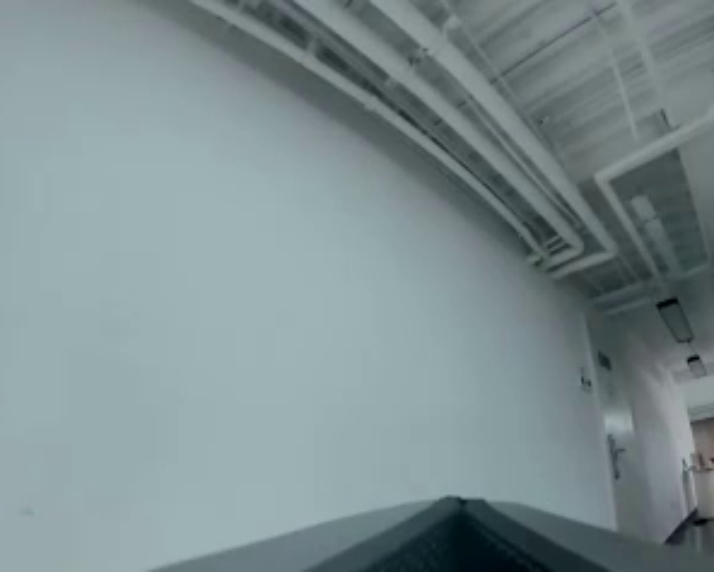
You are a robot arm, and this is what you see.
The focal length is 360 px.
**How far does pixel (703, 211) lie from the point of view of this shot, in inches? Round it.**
65 inches

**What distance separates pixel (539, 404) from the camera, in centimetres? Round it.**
162 centimetres

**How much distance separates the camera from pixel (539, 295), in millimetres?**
2077 millimetres

